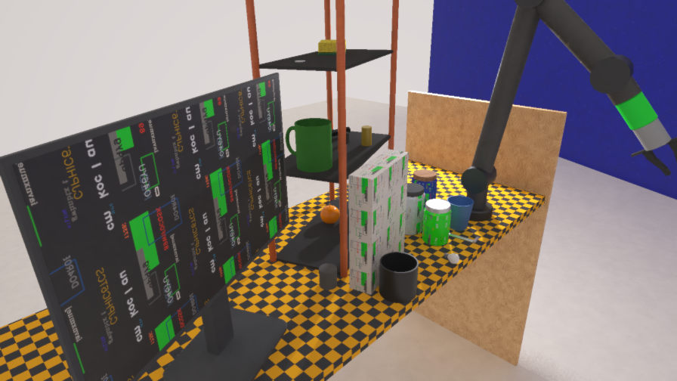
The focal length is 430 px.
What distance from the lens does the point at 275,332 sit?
35.02 inches

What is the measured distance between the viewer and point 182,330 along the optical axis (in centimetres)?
70.0

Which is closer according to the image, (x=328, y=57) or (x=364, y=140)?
(x=328, y=57)

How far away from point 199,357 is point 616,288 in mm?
2323

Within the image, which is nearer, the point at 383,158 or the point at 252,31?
the point at 252,31

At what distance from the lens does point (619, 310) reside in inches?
84.57

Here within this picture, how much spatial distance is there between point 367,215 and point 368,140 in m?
0.351

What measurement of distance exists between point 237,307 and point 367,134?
0.582 meters

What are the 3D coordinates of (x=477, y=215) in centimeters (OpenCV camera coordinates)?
(43.7, 7.9, 133.8)

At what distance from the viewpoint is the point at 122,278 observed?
1.855 ft

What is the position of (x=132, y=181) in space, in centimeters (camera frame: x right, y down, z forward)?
(-27.1, -1.1, 56.2)

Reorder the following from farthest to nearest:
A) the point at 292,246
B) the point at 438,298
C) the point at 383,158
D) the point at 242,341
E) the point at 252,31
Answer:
the point at 438,298
the point at 292,246
the point at 383,158
the point at 252,31
the point at 242,341

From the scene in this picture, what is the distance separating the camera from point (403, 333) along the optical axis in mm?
2022

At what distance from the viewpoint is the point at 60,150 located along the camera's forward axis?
461 mm

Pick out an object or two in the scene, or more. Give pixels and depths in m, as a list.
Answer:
- cup (460, 212): 1.264 m
- mug (398, 282): 0.964 m
- box (376, 215): 0.955 m

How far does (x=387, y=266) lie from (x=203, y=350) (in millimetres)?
453

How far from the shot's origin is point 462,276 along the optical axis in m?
1.886

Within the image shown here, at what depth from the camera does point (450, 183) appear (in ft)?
5.391
